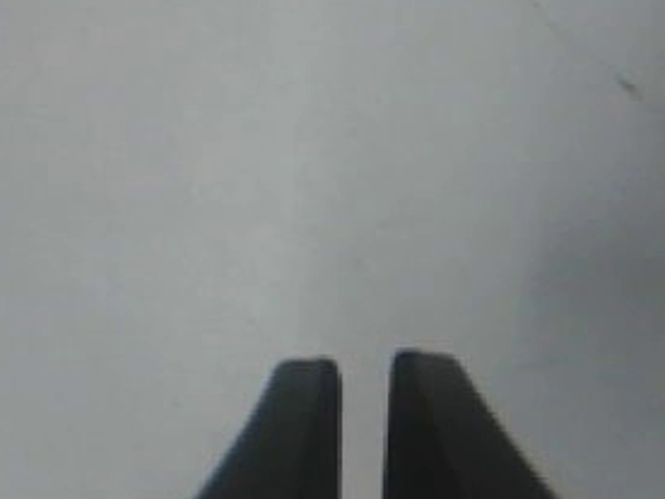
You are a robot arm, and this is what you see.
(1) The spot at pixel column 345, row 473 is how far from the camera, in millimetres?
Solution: 213 millimetres
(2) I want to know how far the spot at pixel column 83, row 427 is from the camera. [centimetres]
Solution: 22.0 centimetres
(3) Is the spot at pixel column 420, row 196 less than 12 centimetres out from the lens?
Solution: no
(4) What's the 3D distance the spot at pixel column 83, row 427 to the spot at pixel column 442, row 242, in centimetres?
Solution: 7.3 centimetres
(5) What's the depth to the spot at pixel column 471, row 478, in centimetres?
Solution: 9.3 centimetres
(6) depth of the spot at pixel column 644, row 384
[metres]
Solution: 0.201 metres
